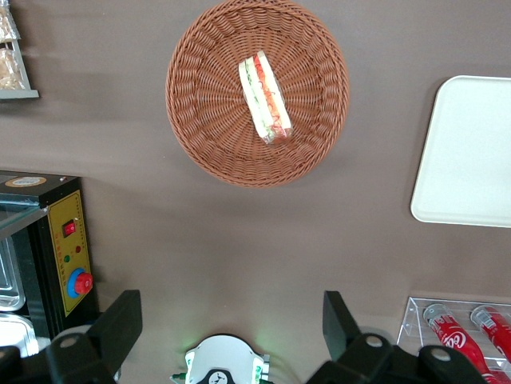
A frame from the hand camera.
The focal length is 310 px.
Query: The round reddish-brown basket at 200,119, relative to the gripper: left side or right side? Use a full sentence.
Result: With the gripper as reference, the round reddish-brown basket at 200,119 sits to the left.
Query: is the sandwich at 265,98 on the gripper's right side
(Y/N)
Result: Y.
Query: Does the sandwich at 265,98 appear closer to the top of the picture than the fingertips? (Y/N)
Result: Y.
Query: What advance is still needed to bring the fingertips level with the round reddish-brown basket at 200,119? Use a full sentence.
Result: Counting only the direction the gripper points, the round reddish-brown basket at 200,119 is ahead of the jaw tips by 41.5 cm.
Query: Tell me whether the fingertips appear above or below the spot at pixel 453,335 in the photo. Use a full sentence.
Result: The fingertips appear above the spot at pixel 453,335 in the photo.
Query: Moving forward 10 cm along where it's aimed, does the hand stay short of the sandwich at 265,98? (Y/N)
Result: Y.
